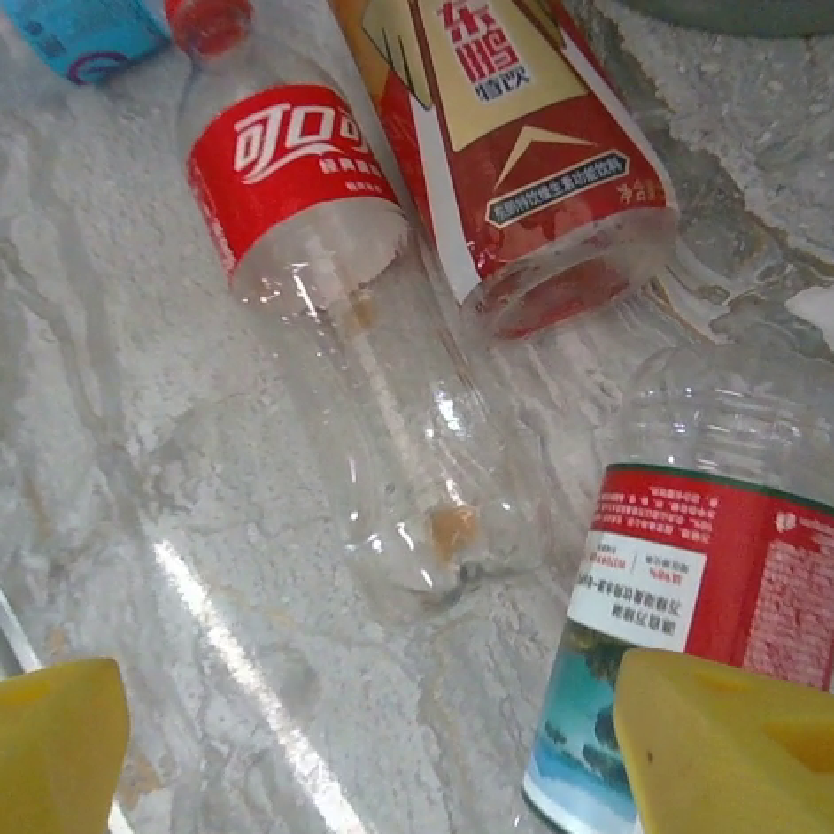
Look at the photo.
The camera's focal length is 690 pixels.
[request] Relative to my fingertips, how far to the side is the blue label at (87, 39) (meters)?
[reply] 0.108 m to the left
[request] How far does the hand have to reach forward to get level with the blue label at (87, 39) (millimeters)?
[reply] 236 mm
